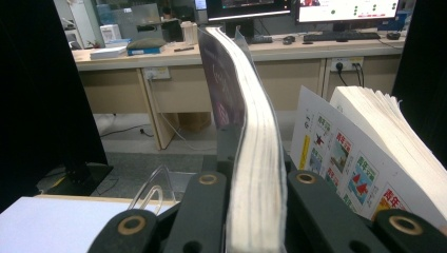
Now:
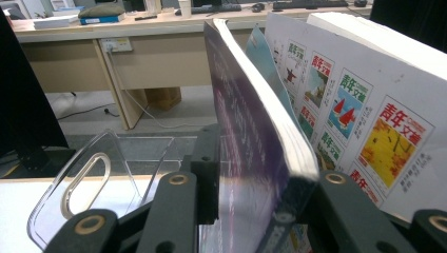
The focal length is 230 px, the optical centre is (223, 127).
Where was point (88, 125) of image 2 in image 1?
[124, 144]
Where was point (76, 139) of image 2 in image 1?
[114, 156]
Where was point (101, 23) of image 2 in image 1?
[145, 54]
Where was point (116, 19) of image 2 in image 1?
[158, 50]
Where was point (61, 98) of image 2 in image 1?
[103, 117]
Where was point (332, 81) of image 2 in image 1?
[351, 157]
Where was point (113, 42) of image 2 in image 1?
[154, 71]
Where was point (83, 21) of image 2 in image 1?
[130, 52]
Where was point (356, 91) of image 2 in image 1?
[368, 171]
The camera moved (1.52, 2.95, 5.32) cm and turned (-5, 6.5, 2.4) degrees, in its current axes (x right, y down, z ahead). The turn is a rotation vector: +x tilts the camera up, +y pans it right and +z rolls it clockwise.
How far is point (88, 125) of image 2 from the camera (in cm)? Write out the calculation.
Match in image 1: (124, 144)
Lens distortion: small
With the camera's turn undone = (124, 144) rotated by (5, -6.5, -2.4) degrees = (92, 129)
Shift in x = 92 − 88 = 4 px, too small to triangulate
Estimated depth ≈ 177.8 cm
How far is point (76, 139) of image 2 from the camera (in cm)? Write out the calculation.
Match in image 1: (114, 156)
Lens distortion: small
With the camera's turn undone = (114, 156) rotated by (5, -6.5, -2.4) degrees = (82, 142)
Shift in x = 82 − 76 = 6 px, too small to triangulate
Estimated depth ≈ 163.5 cm
